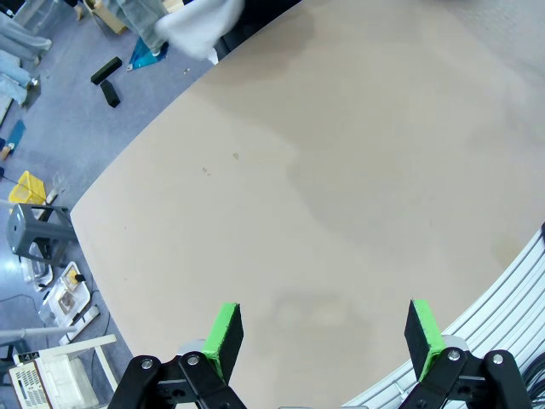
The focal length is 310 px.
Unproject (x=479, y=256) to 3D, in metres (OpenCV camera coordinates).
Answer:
(0.291, 0.067, 0.360)

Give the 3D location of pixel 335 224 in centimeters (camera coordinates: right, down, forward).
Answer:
(9.0, 2.2, 42.6)

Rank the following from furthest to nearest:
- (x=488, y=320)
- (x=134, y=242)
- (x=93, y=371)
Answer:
(x=93, y=371)
(x=134, y=242)
(x=488, y=320)

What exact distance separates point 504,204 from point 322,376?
0.37m

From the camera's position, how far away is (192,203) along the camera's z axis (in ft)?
1.62

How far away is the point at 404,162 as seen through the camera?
1.355 feet

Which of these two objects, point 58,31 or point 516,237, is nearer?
point 516,237

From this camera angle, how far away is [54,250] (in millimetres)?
1669

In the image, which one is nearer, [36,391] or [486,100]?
[486,100]

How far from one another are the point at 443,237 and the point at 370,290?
0.13 m

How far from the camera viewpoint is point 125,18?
4.766 ft

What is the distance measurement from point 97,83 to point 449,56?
2.21m

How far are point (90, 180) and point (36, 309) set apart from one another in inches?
43.31

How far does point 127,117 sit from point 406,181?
177.6cm

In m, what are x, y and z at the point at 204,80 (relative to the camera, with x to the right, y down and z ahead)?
(-0.127, -0.240, 0.534)

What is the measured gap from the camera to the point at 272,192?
1.507 ft

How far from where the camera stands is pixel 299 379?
0.40 m

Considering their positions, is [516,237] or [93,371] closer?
[516,237]

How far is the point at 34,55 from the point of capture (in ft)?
7.27

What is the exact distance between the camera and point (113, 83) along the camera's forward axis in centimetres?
181.1

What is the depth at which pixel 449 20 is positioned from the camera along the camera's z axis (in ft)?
1.39

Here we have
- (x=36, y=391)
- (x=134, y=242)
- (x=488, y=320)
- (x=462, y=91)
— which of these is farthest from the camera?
(x=36, y=391)

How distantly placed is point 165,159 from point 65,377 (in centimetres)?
126.1
